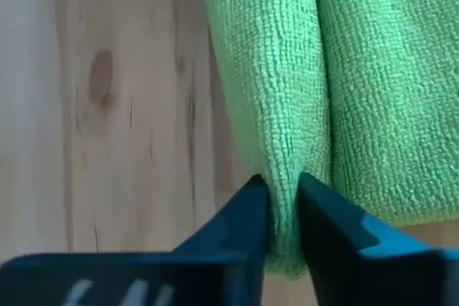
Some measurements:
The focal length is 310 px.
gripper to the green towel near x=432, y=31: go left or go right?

right

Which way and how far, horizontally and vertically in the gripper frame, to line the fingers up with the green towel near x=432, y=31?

right: 56 mm, then up: 51 mm

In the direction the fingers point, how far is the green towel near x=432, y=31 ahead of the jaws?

25 mm

